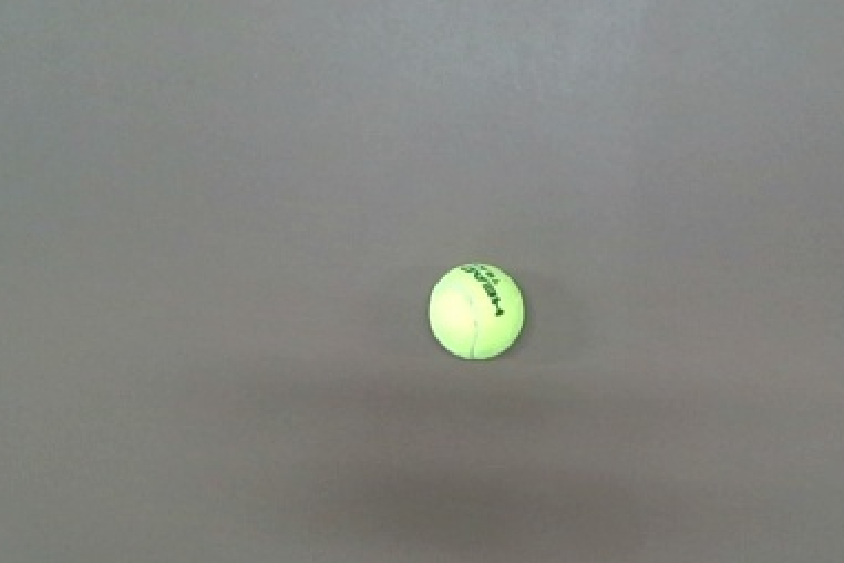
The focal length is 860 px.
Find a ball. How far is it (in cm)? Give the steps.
Location: (477, 302)
Endpoints: (428, 311), (523, 311)
Span in pixels = 523 - 428 = 95 px
Physical span: about 6.5 cm
Depth = focal length * physical span / span in pixels = 860 * 6.5 / 95 = 58.8 cm
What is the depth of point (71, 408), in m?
0.65
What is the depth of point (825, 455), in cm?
64.4
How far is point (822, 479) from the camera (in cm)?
64.8
